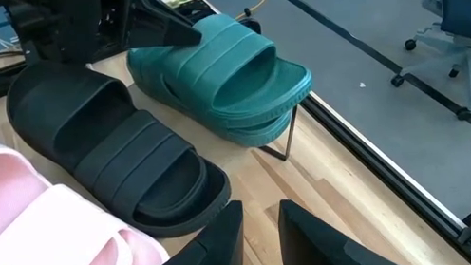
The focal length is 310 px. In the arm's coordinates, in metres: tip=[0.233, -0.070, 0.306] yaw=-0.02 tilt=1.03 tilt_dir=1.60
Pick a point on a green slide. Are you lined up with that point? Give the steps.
Green slide: pixel (223, 79)
Spot straight below the gripper: below the picture
Offset right in the picture ≈ -0.030 m
Offset up in the picture ≈ 0.199 m
Picture right, in the arm's axes = (cos(yaw), sin(yaw)) = (cos(-0.02), sin(-0.02)) = (1.000, -0.020)
Picture up, in the arm's axes = (-sin(yaw), cos(yaw)) = (0.020, 1.000)
Move = offset right × picture right + offset up × picture up = -0.030 × (1.000, -0.020) + 0.199 × (0.020, 1.000) = (-0.026, 0.200) m
Target = tip + move = (0.233, -0.070) + (-0.026, 0.200) = (0.207, 0.130) m
Length of the move = √((-0.026)² + 0.200²) = 0.202 m
Lined up (within 0.02 m)? 0.202 ≥ 0.02, so no
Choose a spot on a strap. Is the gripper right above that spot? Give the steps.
Strap: pixel (200, 67)
Spot straight below the gripper: below the picture
Offset right in the picture ≈ -0.053 m
Offset up in the picture ≈ 0.216 m
Picture right, in the arm's axes = (cos(yaw), sin(yaw)) = (cos(-0.02), sin(-0.02)) = (1.000, -0.020)
Picture up, in the arm's axes = (-sin(yaw), cos(yaw)) = (0.020, 1.000)
Move = offset right × picture right + offset up × picture up = -0.053 × (1.000, -0.020) + 0.216 × (0.020, 1.000) = (-0.049, 0.217) m
Target = tip + move = (0.233, -0.070) + (-0.049, 0.217) = (0.184, 0.147) m
Length of the move = √((-0.049)² + 0.217²) = 0.222 m
Lined up (within 0.02 m)? 0.222 ≥ 0.02, so no
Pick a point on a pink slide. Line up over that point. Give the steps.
Pink slide: pixel (14, 227)
Spot straight below the gripper: below the picture
Offset right in the picture ≈ -0.188 m
Offset up in the picture ≈ 0.051 m
Picture right, in the arm's axes = (cos(yaw), sin(yaw)) = (cos(-0.02), sin(-0.02)) = (1.000, -0.020)
Picture up, in the arm's axes = (-sin(yaw), cos(yaw)) = (0.020, 1.000)
Move = offset right × picture right + offset up × picture up = -0.188 × (1.000, -0.020) + 0.051 × (0.020, 1.000) = (-0.187, 0.055) m
Target = tip + move = (0.233, -0.070) + (-0.187, 0.055) = (0.046, -0.015) m
Length of the move = √((-0.187)² + 0.055²) = 0.195 m
Lined up before moving (within 0.02 m)? 0.195 ≥ 0.02, so no
